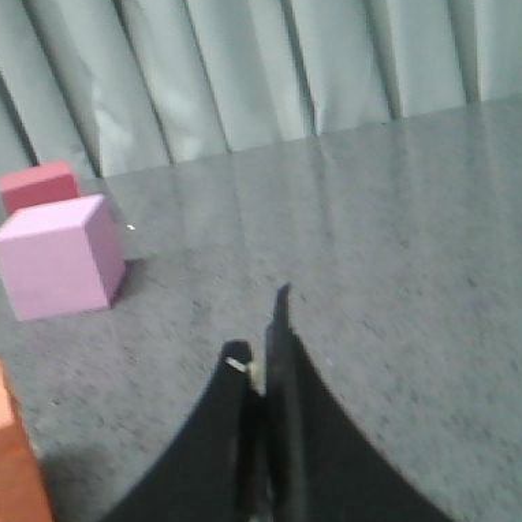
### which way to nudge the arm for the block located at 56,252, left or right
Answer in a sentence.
To center on the block located at 56,252, the arm must translate left.

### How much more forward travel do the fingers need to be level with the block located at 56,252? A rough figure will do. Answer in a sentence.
Measured along the approach axis, the fingertips are short of the block located at 56,252 by 30cm.

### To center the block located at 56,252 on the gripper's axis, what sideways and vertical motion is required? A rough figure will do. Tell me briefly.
Move the gripper 13cm to the left and 11cm down.

